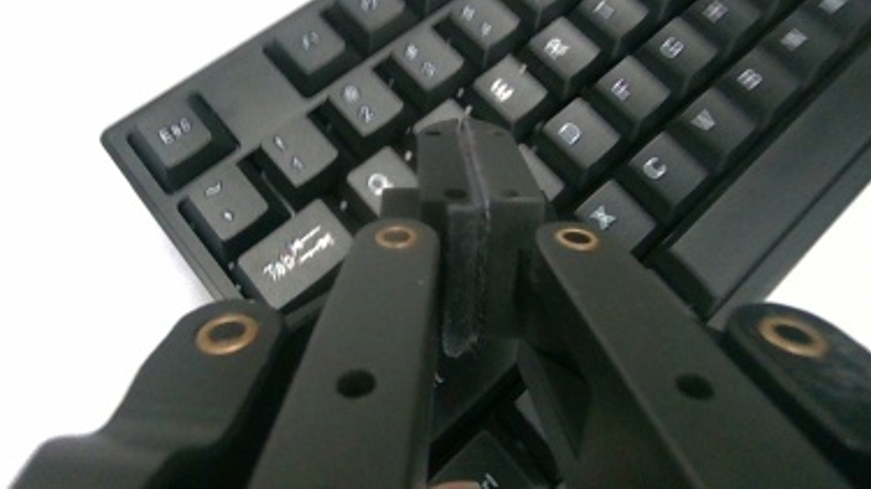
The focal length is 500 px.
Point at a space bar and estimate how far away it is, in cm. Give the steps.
Pixel: (793, 170)
Endpoints: (782, 135), (830, 182)
Size in the image = √((830 - 782)² + (182 - 135)²) = 67 px
True size ≈ 1.5 cm
Distance from the camera = focal length · true size / size in the image = 500 · 1.5 / 67 = 11.2 cm
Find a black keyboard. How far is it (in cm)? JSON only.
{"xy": [684, 63], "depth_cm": 12.4}
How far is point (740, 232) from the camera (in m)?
0.11
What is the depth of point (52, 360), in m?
0.11
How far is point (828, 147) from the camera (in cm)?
12.0
